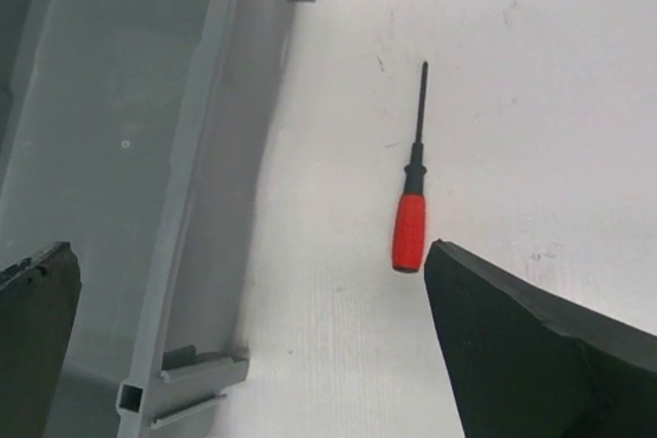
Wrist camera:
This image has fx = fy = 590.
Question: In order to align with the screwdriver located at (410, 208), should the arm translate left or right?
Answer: right

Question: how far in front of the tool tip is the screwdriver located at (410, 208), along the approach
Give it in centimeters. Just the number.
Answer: 17.9

